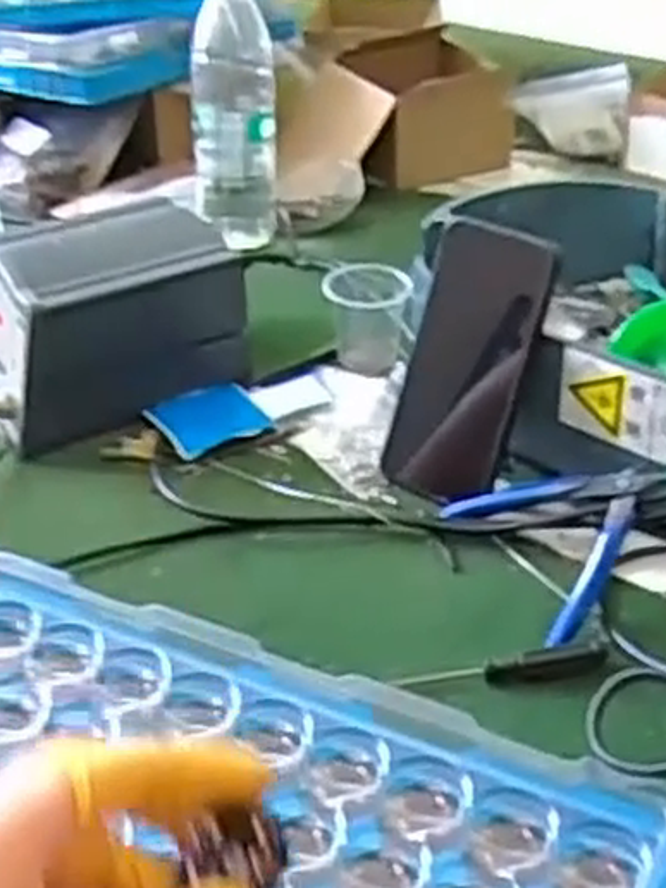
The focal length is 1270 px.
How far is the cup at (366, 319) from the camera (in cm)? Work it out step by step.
Edges: (368, 262), (368, 376)
True size parallel to the image plane ~ 7.8 cm
Apparent size = 376 - 262 = 114 px
Depth = focal length * true size / apparent size = 1270 * 7.8 / 114 = 86.9 cm
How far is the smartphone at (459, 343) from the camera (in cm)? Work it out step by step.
Edges: (504, 227), (429, 500)
True size parallel to the image plane ~ 16.4 cm
Apparent size = sqrt((504 - 429)**2 + (500 - 227)**2) = 283 px
Depth = focal length * true size / apparent size = 1270 * 16.4 / 283 = 73.6 cm
